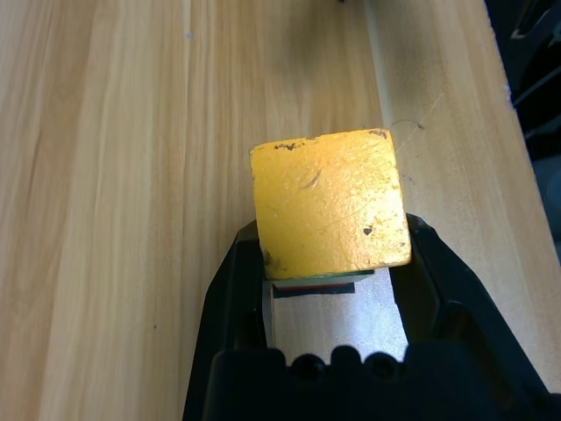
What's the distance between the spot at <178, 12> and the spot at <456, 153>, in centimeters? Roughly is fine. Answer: 24 centimeters.
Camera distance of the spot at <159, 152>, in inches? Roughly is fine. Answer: 10 inches.
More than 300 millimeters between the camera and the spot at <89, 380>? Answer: No.
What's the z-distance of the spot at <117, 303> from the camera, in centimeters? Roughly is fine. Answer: 22 centimeters.
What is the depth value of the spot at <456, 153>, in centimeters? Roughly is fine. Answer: 23 centimeters.
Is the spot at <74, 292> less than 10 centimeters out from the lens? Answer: No.
